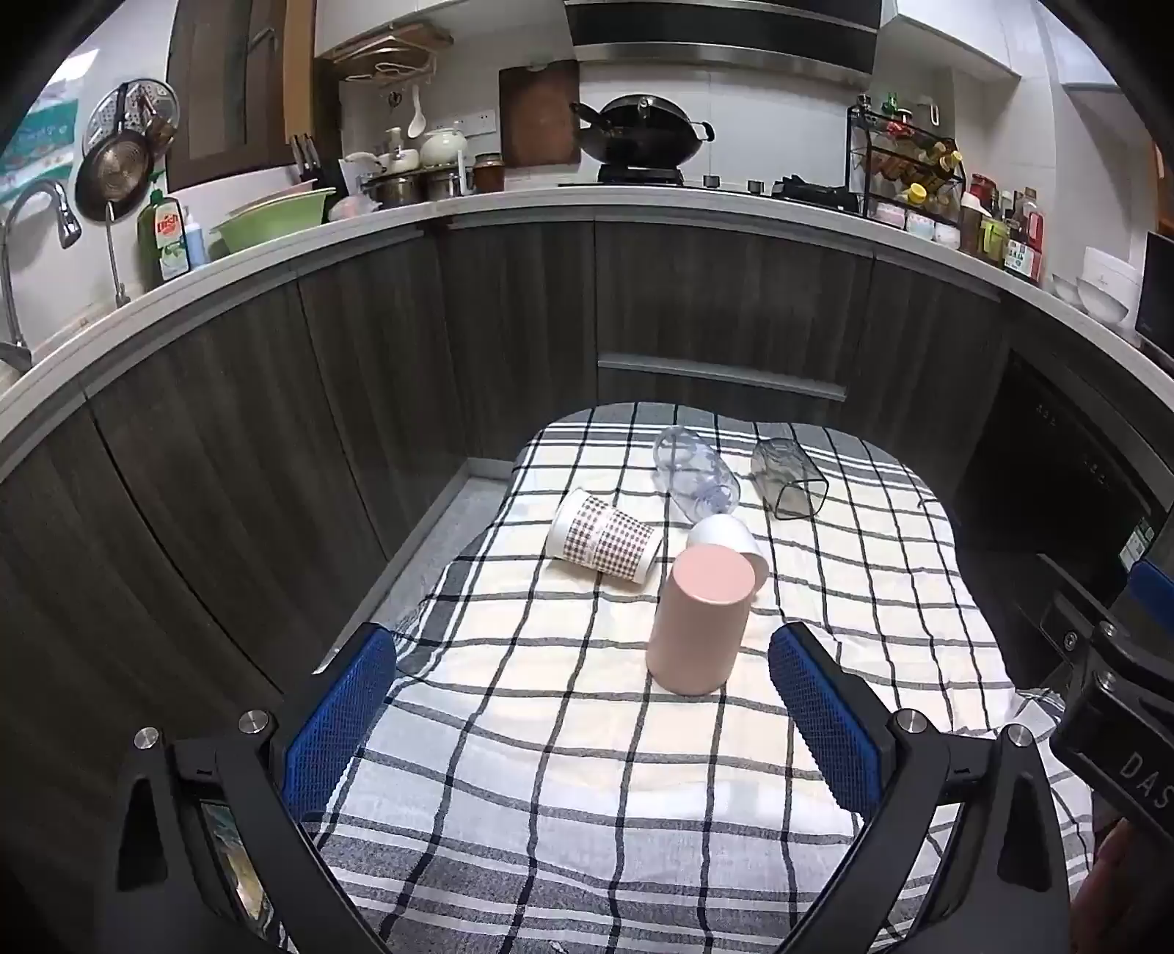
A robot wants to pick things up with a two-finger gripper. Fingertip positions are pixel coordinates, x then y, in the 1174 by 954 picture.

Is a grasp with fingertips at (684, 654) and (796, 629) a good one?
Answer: No

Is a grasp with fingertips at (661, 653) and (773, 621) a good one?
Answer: No

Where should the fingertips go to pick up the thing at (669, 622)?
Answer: [[648, 593], [759, 623]]

